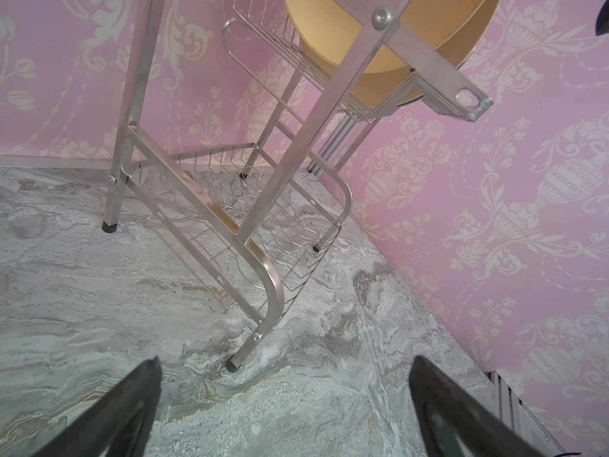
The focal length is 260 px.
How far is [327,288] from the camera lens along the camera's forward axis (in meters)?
0.511

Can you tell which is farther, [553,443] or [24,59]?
[553,443]

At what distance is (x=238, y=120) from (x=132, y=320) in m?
0.405

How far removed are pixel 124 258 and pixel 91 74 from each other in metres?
0.228

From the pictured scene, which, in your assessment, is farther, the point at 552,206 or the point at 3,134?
the point at 552,206

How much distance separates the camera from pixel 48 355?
0.695 feet

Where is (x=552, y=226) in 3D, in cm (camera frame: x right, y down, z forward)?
(54.4, -0.5, 61.1)

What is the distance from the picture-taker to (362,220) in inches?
33.43

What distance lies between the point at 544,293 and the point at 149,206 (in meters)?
0.824

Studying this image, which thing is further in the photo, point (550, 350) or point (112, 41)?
point (550, 350)

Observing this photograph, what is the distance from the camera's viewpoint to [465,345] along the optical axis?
0.738 metres

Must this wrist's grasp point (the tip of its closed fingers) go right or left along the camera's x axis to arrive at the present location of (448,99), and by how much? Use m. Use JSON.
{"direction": "right", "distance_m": 0.088}

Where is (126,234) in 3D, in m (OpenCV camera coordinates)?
(-0.239, 0.008, 0.326)

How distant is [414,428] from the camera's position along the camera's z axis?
0.416m

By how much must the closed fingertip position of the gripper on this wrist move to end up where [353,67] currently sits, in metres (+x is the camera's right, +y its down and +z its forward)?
(0.035, -0.136, 0.054)

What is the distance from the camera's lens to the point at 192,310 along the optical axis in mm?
317

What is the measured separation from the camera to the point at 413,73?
155mm

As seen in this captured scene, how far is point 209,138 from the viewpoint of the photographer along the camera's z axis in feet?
1.681

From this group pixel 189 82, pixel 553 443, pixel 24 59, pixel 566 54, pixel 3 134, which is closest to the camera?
pixel 24 59

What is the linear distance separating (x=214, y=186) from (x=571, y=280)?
0.790 meters

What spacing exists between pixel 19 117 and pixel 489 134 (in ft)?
2.868

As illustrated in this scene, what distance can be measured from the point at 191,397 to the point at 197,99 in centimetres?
41.9

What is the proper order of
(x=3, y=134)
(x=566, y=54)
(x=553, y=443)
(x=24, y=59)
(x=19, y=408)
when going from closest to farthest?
(x=19, y=408) → (x=24, y=59) → (x=3, y=134) → (x=566, y=54) → (x=553, y=443)

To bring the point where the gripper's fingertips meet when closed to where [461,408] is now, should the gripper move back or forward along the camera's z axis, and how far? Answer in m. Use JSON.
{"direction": "back", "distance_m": 0.020}

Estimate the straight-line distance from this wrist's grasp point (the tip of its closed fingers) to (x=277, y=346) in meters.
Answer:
0.288

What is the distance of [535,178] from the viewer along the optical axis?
0.614 m

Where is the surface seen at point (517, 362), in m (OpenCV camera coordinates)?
(0.522, 0.308, 0.681)
